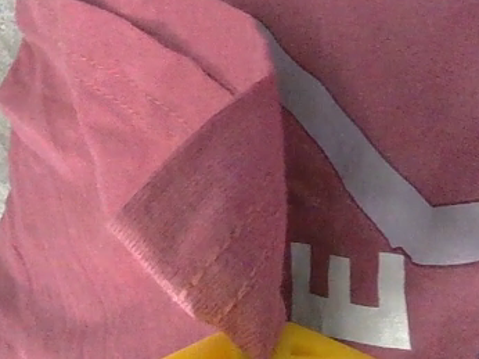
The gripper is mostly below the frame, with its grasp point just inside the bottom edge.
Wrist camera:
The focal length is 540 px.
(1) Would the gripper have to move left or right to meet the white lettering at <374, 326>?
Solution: Should be right.
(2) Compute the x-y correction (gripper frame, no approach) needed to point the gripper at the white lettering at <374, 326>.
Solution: Shift 2.8 cm right and 2.1 cm down.
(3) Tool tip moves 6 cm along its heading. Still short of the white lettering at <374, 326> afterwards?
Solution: no
